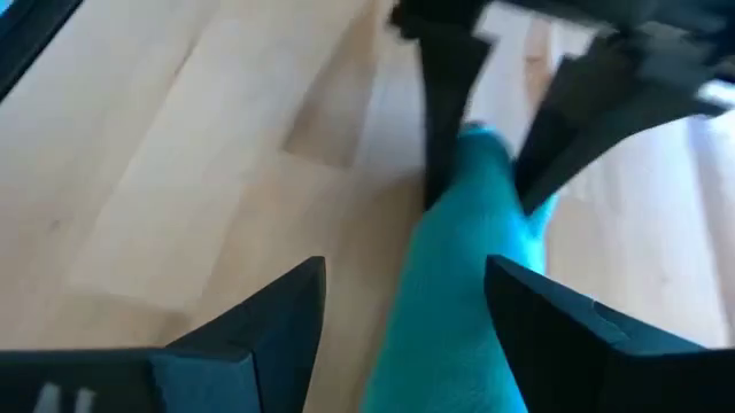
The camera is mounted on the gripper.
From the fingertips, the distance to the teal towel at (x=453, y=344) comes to 25 mm.
